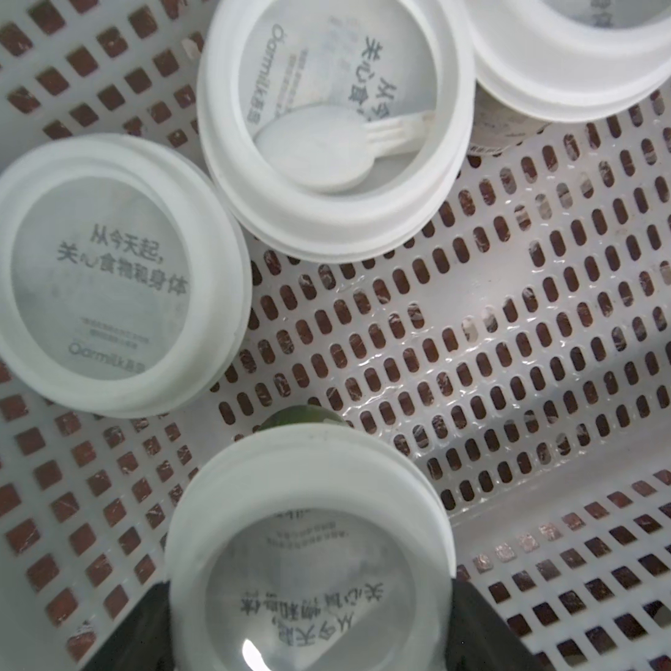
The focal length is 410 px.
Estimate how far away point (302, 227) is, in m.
0.105
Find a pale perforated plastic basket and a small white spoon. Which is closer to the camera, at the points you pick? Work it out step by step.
Pale perforated plastic basket: at (621, 345), depth ≈ 18.6 cm
Small white spoon: at (319, 144), depth ≈ 10.4 cm
Compare the depths: 10.4 < 18.6
Answer: small white spoon
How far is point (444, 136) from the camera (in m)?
0.099
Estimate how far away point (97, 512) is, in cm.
12.8
